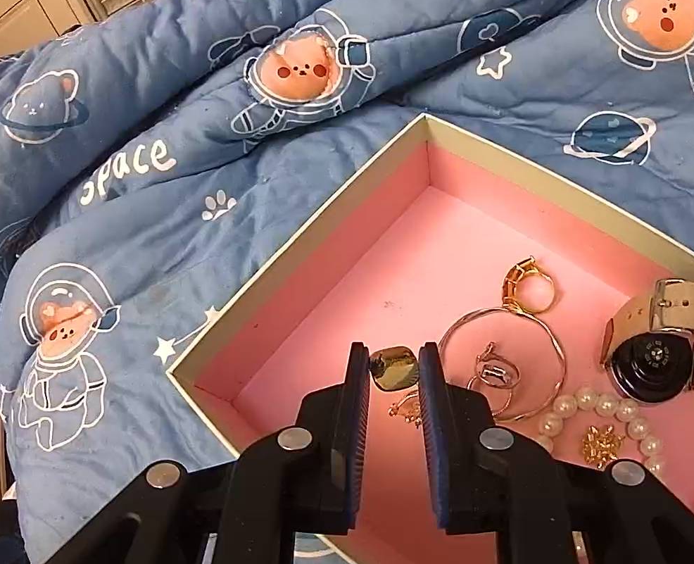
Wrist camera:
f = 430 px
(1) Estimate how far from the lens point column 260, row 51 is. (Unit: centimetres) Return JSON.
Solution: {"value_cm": 22.6}
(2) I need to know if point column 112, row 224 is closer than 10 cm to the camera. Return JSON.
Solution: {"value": false}
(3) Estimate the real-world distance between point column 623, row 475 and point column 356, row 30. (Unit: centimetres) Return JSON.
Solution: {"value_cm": 22.1}
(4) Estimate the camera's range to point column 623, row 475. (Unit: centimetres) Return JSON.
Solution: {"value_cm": 6.3}
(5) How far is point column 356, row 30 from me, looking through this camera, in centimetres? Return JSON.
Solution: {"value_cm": 19.8}
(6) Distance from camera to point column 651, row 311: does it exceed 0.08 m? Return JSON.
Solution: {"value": true}
